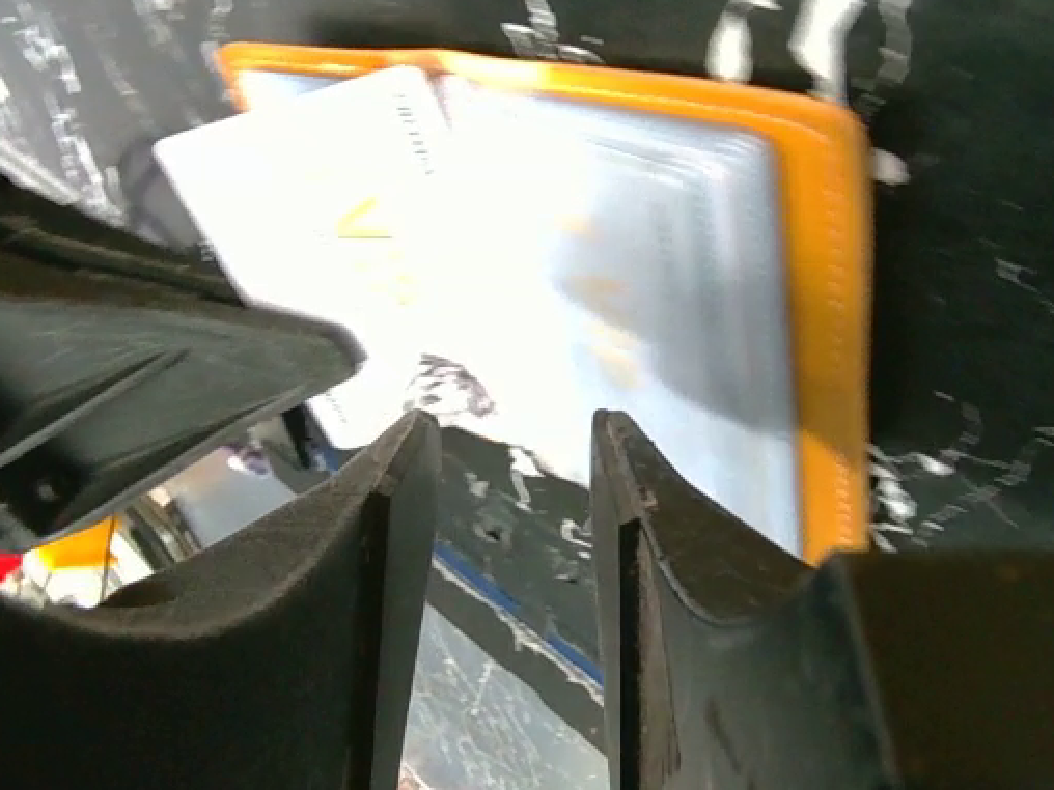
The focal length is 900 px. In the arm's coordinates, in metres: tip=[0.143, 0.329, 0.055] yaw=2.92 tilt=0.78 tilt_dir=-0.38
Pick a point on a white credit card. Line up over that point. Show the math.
White credit card: at (299, 173)
Where the gripper would land: (619, 342)
Error right in the picture ≈ -0.069 m
Error up in the picture ≈ 0.013 m
Picture right, in the arm's axes = (cos(yaw), sin(yaw)) = (cos(2.92), sin(2.92)) = (-0.976, 0.220)
Picture up, in the arm's axes = (-sin(yaw), cos(yaw)) = (-0.220, -0.976)
Move = error right × picture right + error up × picture up = -0.069 × (-0.976, 0.220) + 0.013 × (-0.220, -0.976) = (0.064, -0.028) m
New position = tip + move = (0.143, 0.329) + (0.064, -0.028) = (0.207, 0.301) m
Length of the move = √(0.064² + (-0.028)²) = 0.070 m
Lined up to begin with (within 0.02 m)? 0.070 ≥ 0.02, so no
